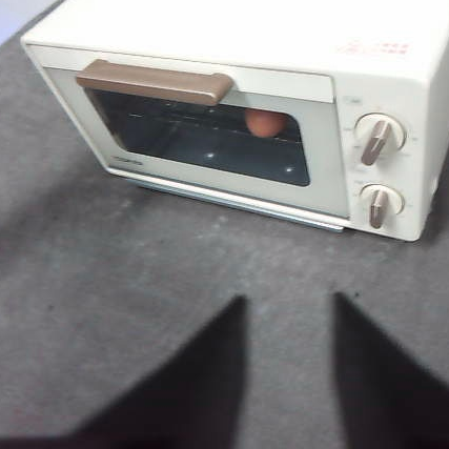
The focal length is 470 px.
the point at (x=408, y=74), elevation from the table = 0.20m
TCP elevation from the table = 0.28m
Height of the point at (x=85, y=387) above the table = 0.00m
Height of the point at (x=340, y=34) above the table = 0.20m
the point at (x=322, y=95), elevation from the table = 0.18m
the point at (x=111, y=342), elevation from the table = 0.00m
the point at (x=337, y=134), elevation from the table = 0.14m
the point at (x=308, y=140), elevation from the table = 0.13m
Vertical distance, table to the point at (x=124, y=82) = 0.19m
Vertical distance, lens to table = 0.39m
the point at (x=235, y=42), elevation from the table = 0.20m
